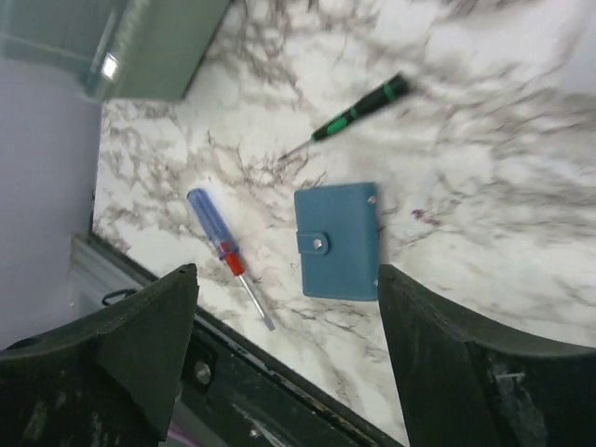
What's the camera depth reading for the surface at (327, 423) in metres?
0.384 metres

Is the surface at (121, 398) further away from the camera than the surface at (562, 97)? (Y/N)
N

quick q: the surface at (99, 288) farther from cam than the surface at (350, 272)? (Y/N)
Y

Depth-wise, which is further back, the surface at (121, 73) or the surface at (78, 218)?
The surface at (78, 218)

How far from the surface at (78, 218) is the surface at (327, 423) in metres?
0.552 metres

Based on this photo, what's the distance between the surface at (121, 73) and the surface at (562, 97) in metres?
0.371 metres

